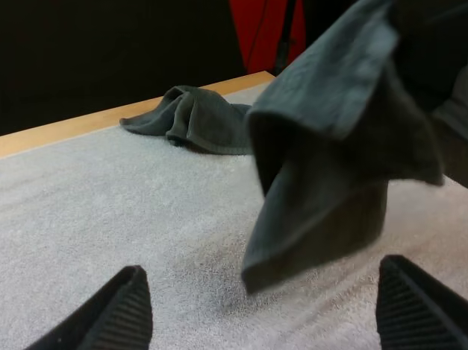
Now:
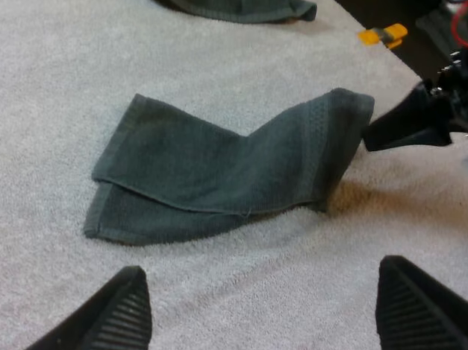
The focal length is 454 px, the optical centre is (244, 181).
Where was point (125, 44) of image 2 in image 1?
[164, 192]
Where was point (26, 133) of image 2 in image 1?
[84, 291]
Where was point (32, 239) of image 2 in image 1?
out of view
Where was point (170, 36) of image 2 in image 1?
[203, 177]
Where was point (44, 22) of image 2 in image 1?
[93, 185]
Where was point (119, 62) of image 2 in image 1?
[161, 209]
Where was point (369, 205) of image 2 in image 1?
hidden
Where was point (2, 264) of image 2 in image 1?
out of view
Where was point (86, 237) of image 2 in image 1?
out of view
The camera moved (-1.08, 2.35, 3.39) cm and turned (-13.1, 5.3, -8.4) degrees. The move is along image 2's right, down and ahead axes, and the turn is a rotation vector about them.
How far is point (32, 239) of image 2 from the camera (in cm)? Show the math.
In image 1: out of view, so can't triangulate
Depth by eye ≈ 37.7 cm
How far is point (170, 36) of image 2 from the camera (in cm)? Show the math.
In image 1: (203, 177)
Lens distortion: small
Corrected for the turn = (203, 177) rotated by (13.1, -5.3, 8.4) degrees = (167, 61)
Disparity in y = 61 - 36 = 25 px
Pixels from centre = 61 - 181 = -120 px
Depth = (focal length * move down - pixels from centre * move ahead) / disparity = (454 * 2.35 - (-120) * 3.39) / 25 = (1066.9 - (-406.8)) / 25 = 1473.7 / 25 = 58.9 cm
